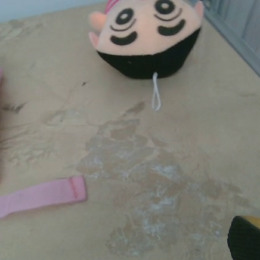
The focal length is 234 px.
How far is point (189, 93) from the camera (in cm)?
28.9
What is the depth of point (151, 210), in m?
0.207
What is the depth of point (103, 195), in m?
0.219
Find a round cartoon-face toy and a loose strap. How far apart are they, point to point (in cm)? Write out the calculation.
Round cartoon-face toy: at (151, 33), depth: about 24.4 cm
Loose strap: at (34, 196), depth: about 22.5 cm
Difference across the image: about 20.4 cm
Depth difference = 24.4 - 22.5 = 1.9 cm
Distance = sqrt(difference across the image^2 + depth difference^2) = sqrt(20.4^2 + 1.9^2) = 20.5 cm
